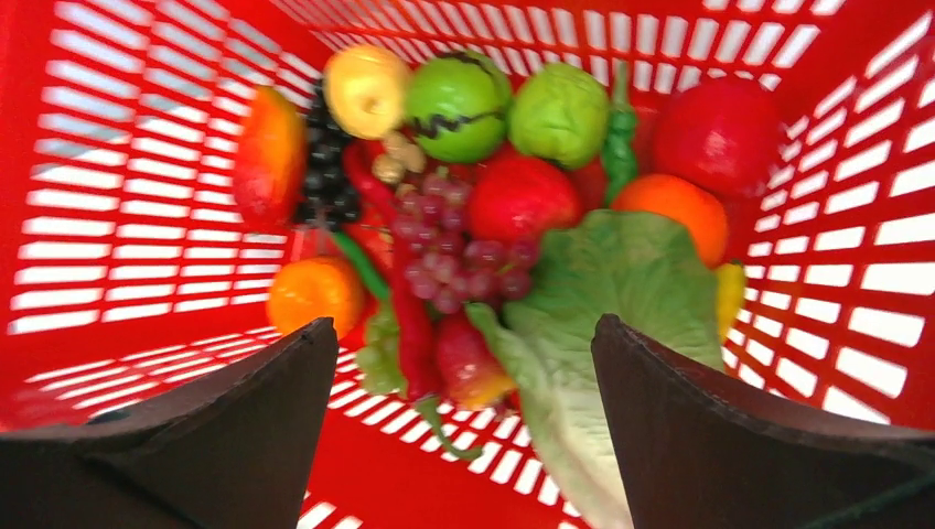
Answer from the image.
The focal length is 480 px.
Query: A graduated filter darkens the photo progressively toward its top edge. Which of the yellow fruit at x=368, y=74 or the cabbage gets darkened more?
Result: the yellow fruit
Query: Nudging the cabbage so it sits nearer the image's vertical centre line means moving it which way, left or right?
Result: left
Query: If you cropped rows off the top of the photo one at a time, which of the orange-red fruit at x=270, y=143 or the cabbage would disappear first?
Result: the orange-red fruit
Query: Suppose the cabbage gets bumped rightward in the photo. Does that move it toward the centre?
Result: no
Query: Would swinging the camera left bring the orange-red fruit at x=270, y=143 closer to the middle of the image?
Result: yes
